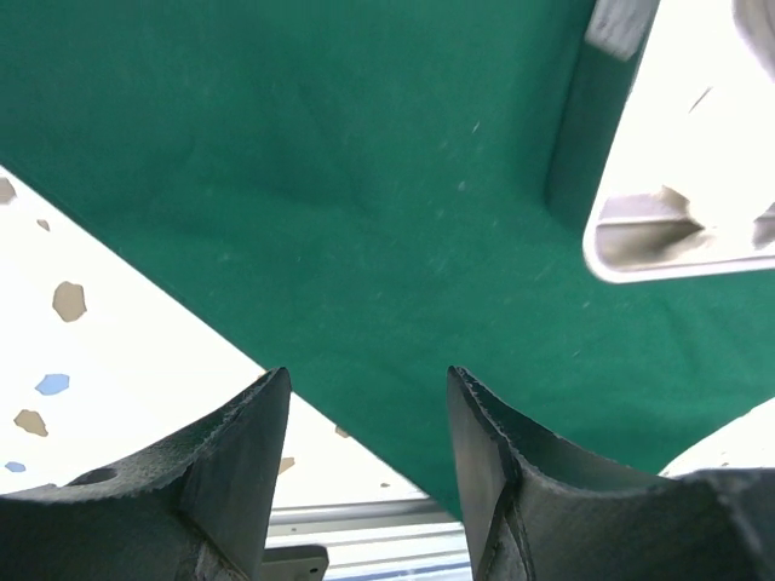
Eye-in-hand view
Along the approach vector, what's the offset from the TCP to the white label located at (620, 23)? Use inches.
4.2 inches
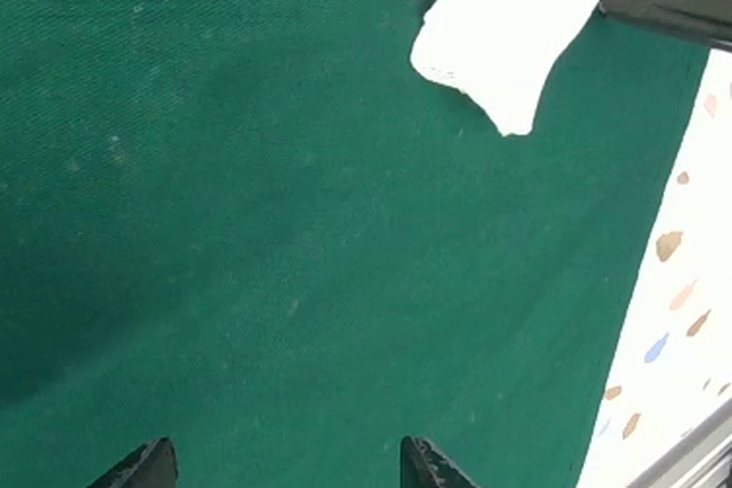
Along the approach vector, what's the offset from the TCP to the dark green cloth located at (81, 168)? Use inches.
1.7 inches
